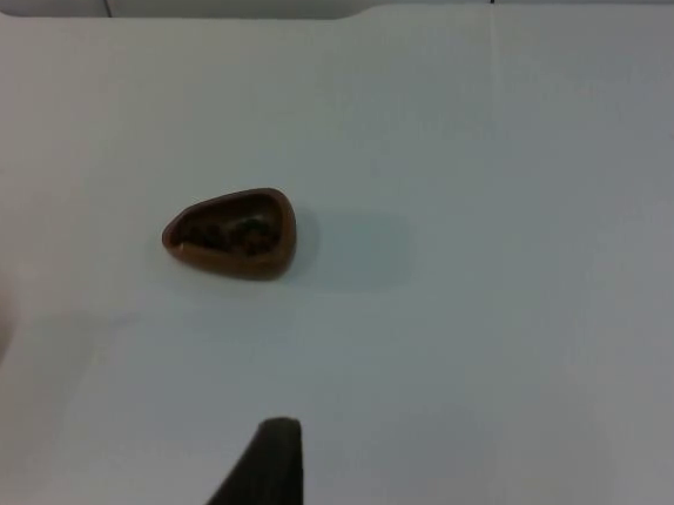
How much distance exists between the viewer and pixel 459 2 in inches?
28.70

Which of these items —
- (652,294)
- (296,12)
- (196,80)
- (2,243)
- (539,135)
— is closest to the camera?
(652,294)

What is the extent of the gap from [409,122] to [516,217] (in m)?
0.135

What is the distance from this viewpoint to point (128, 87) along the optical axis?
65.4cm

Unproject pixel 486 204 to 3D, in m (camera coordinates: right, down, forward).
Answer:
(0.113, -0.036, 0.541)

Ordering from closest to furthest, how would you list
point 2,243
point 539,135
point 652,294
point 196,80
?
point 652,294, point 2,243, point 539,135, point 196,80

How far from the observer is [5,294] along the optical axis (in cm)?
49.9

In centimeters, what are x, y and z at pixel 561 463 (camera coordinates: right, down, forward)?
(12.6, 11.8, 40.2)

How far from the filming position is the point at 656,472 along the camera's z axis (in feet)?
1.302

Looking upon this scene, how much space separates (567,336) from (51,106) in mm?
475

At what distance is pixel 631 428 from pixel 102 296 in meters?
0.348

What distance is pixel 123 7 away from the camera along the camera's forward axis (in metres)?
0.755

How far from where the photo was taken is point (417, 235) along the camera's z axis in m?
0.522

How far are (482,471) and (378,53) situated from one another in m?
0.417

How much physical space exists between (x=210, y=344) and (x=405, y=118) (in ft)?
0.881

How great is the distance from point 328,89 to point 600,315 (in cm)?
31.1

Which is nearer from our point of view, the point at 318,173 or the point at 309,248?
the point at 309,248

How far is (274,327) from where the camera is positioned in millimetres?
472

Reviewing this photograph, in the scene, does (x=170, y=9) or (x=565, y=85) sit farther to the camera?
(x=170, y=9)

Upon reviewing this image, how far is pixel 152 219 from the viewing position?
1.780ft

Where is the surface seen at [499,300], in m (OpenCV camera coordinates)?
(0.109, 0.032, 0.480)

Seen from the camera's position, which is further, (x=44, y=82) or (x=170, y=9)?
(x=170, y=9)

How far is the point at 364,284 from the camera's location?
1.619 ft
